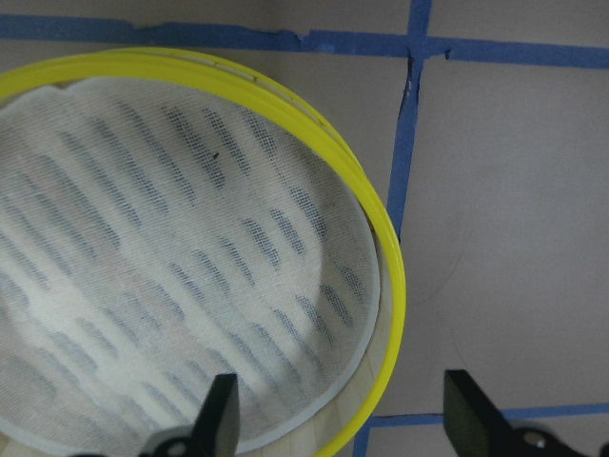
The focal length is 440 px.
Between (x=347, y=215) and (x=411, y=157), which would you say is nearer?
(x=347, y=215)

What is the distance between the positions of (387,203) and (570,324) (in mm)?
157

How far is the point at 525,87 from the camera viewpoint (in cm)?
22.1

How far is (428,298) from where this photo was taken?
0.876ft

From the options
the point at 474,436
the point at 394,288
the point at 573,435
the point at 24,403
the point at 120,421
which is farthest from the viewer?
the point at 573,435

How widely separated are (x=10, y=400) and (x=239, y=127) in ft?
0.580

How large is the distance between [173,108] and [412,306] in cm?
17.6

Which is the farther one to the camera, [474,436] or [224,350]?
[224,350]

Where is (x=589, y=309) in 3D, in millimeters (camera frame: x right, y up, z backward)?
(181, -55, -284)

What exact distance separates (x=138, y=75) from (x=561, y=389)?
33.2cm

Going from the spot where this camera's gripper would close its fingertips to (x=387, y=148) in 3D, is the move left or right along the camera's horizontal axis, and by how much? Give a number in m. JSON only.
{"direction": "right", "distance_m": 0.029}

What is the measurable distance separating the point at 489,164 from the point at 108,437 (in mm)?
254

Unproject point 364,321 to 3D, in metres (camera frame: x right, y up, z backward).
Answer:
(0.028, -0.049, -0.225)

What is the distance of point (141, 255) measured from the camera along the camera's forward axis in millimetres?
211

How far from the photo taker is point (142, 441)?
0.808 ft

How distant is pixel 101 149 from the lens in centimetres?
18.9

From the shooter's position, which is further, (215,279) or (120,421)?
(120,421)

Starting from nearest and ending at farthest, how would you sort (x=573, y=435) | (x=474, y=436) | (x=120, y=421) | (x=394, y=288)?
(x=474, y=436) < (x=394, y=288) < (x=120, y=421) < (x=573, y=435)

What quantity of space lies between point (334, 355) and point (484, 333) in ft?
0.359

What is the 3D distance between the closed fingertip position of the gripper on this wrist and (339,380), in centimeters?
8.1

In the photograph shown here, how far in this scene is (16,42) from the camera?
0.190 m

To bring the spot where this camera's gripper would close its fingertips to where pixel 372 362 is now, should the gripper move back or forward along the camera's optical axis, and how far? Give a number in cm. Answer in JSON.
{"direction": "forward", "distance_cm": 6.1}

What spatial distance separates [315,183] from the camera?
0.659 feet

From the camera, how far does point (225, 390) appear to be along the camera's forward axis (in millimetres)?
137

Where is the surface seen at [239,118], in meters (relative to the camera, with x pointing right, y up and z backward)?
(-0.030, 0.045, -0.187)

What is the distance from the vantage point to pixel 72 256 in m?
0.208

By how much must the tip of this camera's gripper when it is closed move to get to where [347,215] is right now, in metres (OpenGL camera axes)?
(0.007, 0.065, -0.046)
